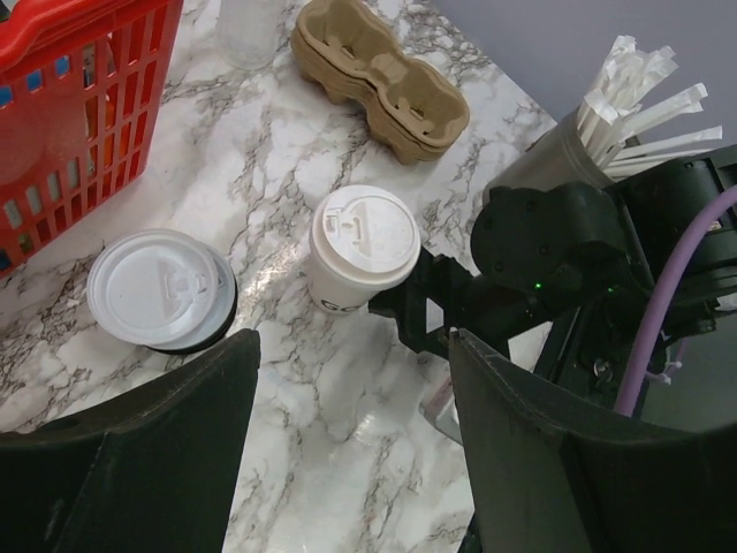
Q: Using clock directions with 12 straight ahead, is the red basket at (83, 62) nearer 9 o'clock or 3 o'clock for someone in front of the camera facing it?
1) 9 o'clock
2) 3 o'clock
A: 2) 3 o'clock
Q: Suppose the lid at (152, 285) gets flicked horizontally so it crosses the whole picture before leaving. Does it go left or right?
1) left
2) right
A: 2) right
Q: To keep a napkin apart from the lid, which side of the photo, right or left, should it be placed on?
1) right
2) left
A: 1) right
